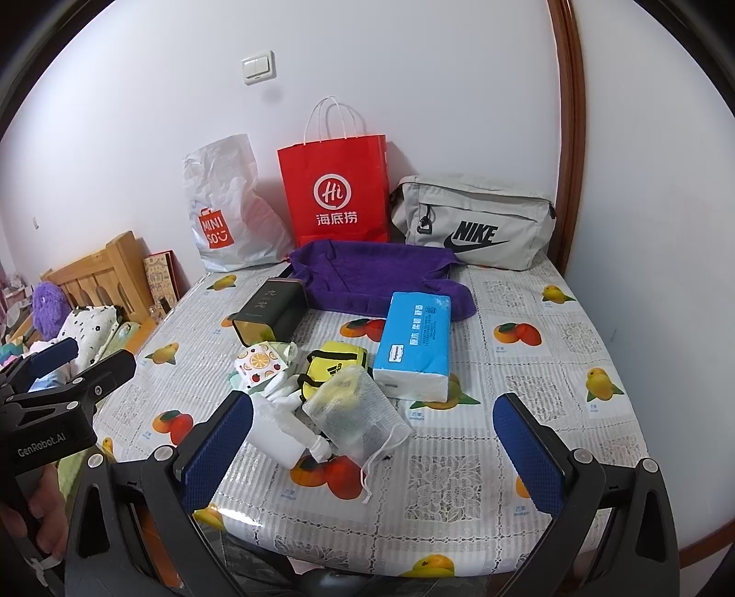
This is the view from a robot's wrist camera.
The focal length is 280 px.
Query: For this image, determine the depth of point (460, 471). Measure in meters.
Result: Its depth is about 0.256 m.
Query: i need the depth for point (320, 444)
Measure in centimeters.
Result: About 27.9 cm.
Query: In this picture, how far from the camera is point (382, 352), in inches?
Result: 13.2 in or so.
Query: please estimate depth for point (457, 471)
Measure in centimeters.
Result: The camera is 25.7 cm from point (457, 471).
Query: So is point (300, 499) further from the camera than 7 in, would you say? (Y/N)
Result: Y.
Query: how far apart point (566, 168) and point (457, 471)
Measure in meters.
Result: Best guess: 0.753 m.
